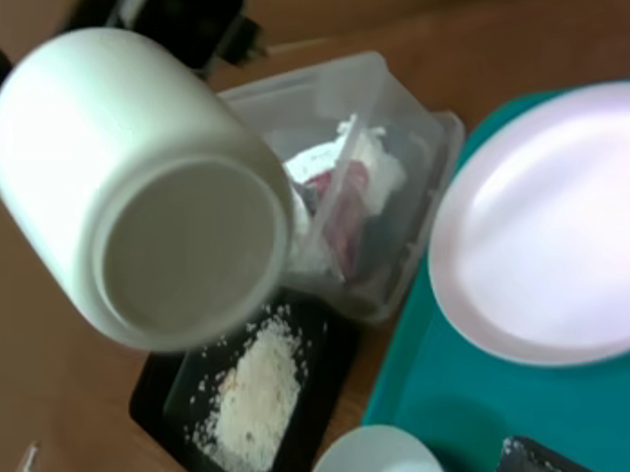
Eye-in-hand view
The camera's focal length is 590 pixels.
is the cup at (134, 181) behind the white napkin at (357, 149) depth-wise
No
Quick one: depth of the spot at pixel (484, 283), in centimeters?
About 42.7 centimeters
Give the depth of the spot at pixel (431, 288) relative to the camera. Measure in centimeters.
About 45.6 centimeters
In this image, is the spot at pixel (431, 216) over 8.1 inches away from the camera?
Yes
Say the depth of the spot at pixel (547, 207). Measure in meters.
About 0.417 meters
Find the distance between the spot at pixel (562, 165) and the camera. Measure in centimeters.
About 42.1 centimeters
